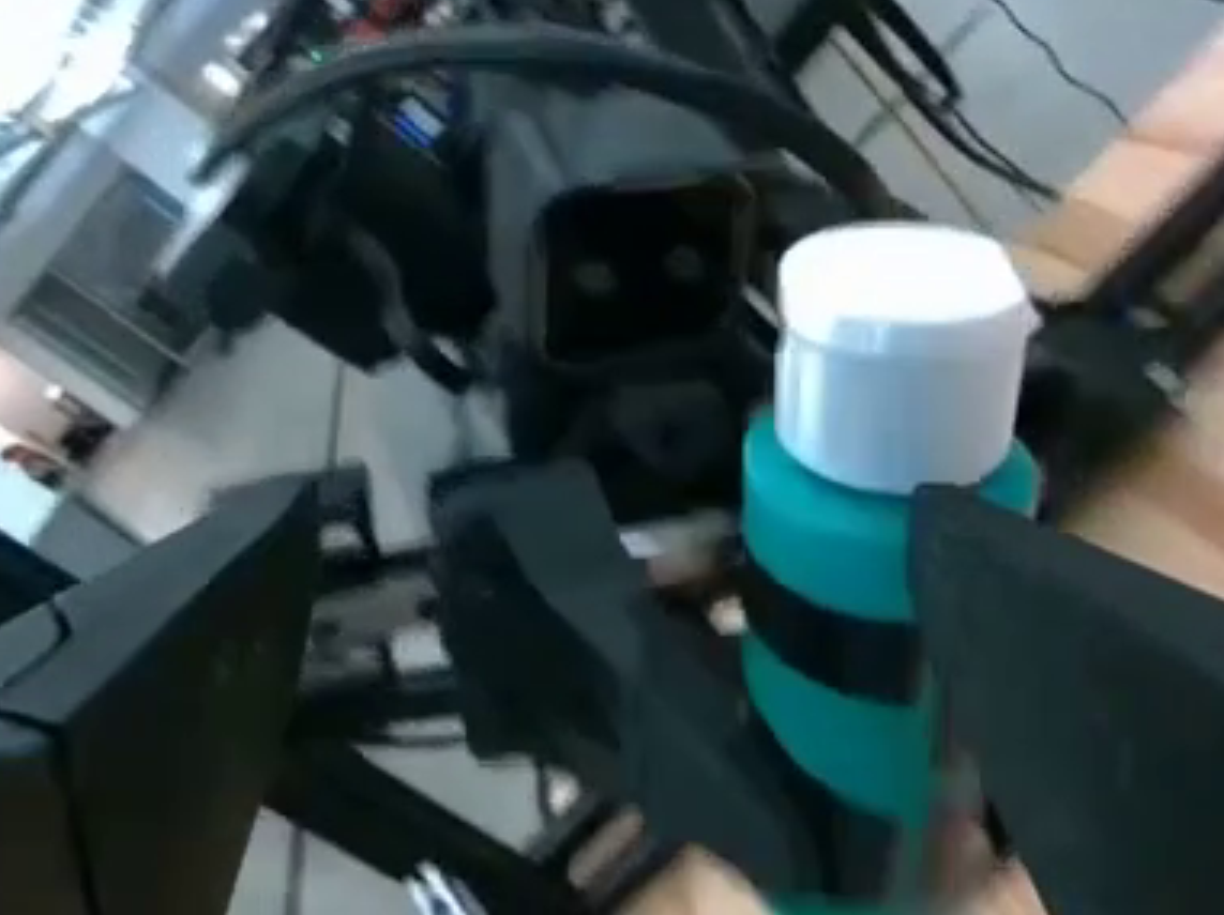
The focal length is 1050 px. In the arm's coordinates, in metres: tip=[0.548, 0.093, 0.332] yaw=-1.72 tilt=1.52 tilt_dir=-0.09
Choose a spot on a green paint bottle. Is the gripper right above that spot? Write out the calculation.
Green paint bottle: at (878, 569)
Spot straight below the gripper: (884, 722)
Offset right in the image ≈ 0.011 m
Offset up in the image ≈ 0.006 m
Image right, in the arm's axes = (cos(yaw), sin(yaw)) = (cos(-1.72), sin(-1.72)) = (-0.149, -0.989)
Image up, in the arm's axes = (-sin(yaw), cos(yaw)) = (0.989, -0.149)
Move = offset right · image right + offset up · image up = 0.011 · (-0.149, -0.989) + 0.006 · (0.989, -0.149) = (0.004, -0.012) m
New position = tip + move = (0.548, 0.093) + (0.004, -0.012) = (0.552, 0.081) m
Distance to move = √(0.004² + (-0.012)²) = 0.013 m
Lined up (within 0.02 m)? 0.013 < 0.02, so yes
